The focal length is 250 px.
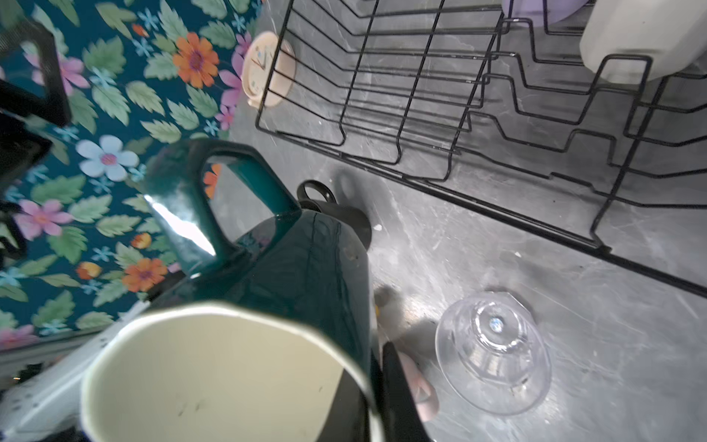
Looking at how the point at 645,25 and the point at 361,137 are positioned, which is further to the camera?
the point at 361,137

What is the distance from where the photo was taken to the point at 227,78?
2.149ft

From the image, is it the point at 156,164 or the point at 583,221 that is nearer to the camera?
the point at 156,164

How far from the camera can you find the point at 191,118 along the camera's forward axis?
63.3 cm

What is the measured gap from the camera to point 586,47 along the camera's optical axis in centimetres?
19.7

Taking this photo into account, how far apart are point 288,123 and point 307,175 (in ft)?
0.395

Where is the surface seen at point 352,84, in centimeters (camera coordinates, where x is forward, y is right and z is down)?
(37.9, 0.1, -19.8)

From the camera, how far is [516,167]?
10.03 inches

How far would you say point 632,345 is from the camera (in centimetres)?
20.3

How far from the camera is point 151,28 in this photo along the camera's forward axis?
0.529 metres

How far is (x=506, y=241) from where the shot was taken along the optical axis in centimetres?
26.4

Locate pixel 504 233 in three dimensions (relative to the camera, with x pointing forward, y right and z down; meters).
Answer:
(0.266, 0.167, 0.012)

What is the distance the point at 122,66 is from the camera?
0.522m

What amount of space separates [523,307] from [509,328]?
0.087 ft

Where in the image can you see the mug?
[306, 259]

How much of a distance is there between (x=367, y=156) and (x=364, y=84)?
0.364 feet

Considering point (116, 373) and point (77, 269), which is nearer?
point (116, 373)

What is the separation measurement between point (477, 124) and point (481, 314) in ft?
0.673
